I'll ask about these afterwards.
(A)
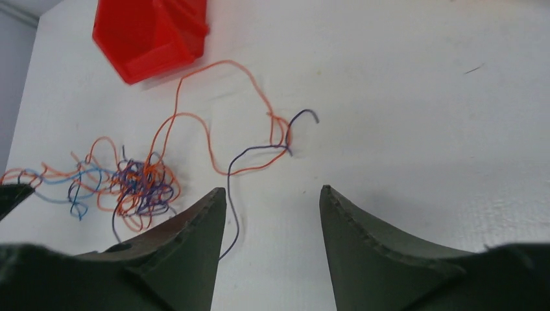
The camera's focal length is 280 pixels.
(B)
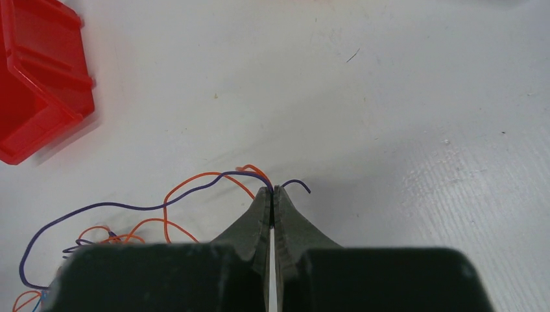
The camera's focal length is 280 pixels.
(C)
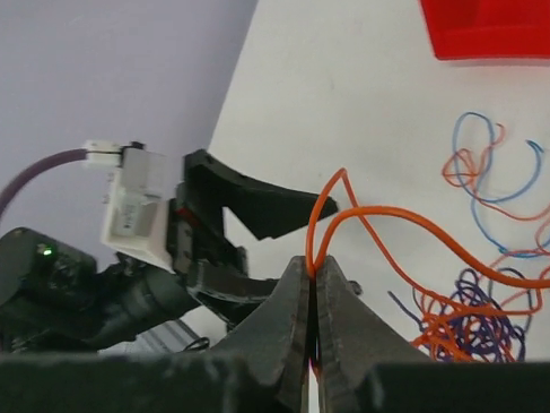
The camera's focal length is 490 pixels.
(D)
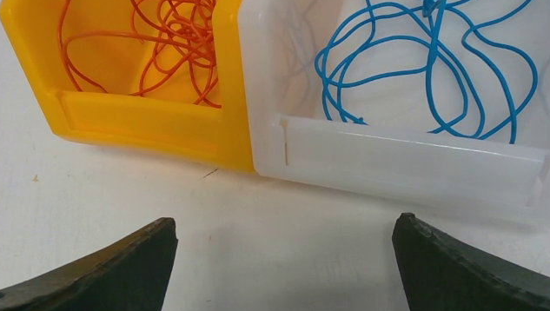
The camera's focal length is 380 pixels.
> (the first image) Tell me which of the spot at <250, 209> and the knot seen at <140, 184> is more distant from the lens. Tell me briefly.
The knot seen at <140, 184>, by depth.
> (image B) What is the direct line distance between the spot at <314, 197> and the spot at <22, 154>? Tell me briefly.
Roughly 329 mm in a straight line.
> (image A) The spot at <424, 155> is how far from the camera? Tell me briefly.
209 mm from the camera.
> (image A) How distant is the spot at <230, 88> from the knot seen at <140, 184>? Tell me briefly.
Approximately 158 mm.
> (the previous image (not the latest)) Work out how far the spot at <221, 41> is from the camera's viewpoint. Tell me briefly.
842 mm.
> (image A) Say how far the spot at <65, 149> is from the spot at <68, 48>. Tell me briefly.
Somewhere around 223 mm.
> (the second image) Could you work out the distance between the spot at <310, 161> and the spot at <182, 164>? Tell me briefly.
123 mm
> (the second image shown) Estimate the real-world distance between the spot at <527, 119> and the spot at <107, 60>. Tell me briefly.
About 392 mm, straight-line.
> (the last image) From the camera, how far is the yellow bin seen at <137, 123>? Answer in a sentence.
The depth is 179 mm.
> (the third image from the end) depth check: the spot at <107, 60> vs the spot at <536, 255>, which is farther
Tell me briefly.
The spot at <107, 60>, I'd say.
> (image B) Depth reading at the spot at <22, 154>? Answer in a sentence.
The camera is 310 mm from the spot at <22, 154>.
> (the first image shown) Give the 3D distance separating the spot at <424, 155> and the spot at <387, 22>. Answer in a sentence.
That's roughly 123 mm.
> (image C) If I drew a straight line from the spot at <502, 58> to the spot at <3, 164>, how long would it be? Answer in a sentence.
I'd say 655 mm.
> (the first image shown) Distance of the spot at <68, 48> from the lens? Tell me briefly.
Maybe 551 mm.
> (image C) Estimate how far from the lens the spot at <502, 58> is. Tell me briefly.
Close to 435 mm.
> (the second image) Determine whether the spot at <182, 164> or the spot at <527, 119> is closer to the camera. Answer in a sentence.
The spot at <527, 119> sits closer.
